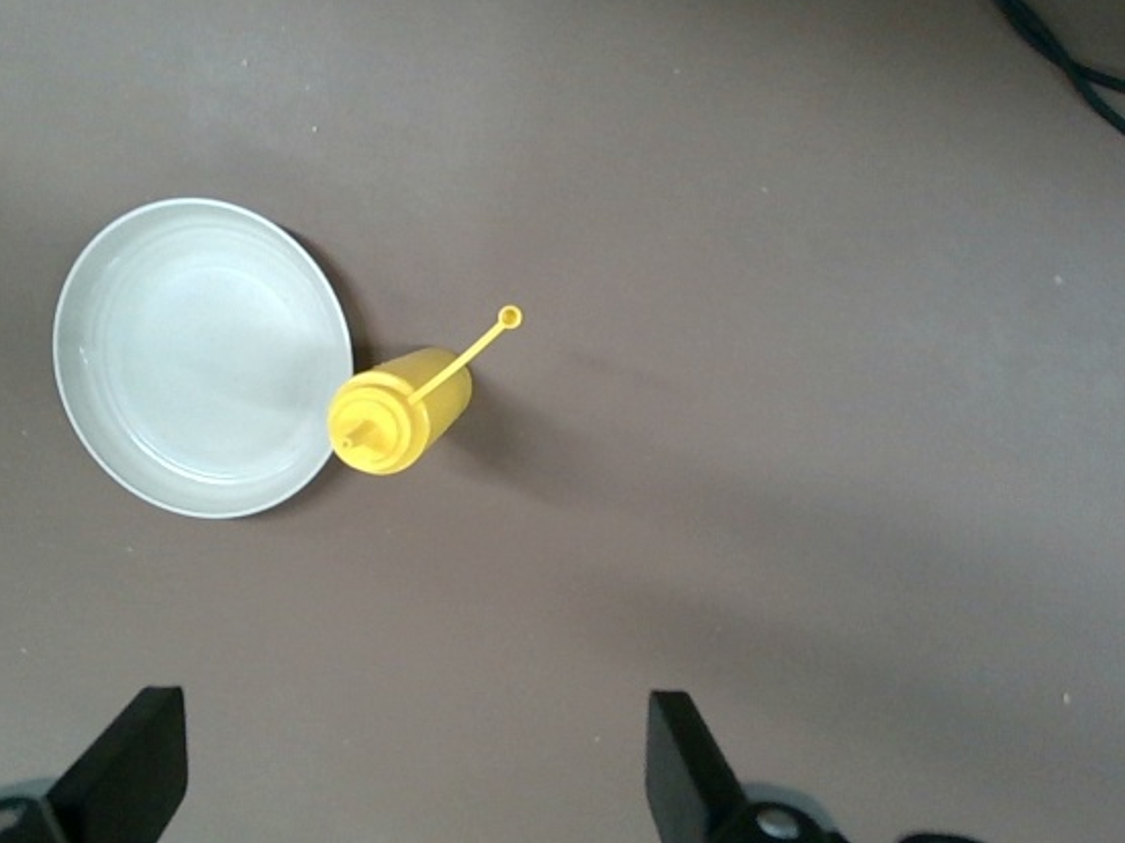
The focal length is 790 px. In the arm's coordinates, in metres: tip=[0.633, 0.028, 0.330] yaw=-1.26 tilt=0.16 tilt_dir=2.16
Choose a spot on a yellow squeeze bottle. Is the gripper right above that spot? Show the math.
Yellow squeeze bottle: at (393, 409)
Going straight down, the gripper lands at: (536, 433)
Error right in the image ≈ -0.053 m
Error up in the image ≈ 0.036 m
Image right, in the arm's axes = (cos(yaw), sin(yaw)) = (cos(-1.26), sin(-1.26)) = (0.306, -0.952)
Image up, in the arm's axes = (-sin(yaw), cos(yaw)) = (0.952, 0.306)
Move = error right · image right + error up · image up = -0.053 · (0.306, -0.952) + 0.036 · (0.952, 0.306) = (0.018, 0.061) m
Goal = tip + move = (0.633, 0.028) + (0.018, 0.061) = (0.651, 0.089) m
Length of the move = √(0.018² + 0.061²) = 0.064 m
Lined up (within 0.02 m)? 0.064 ≥ 0.02, so no
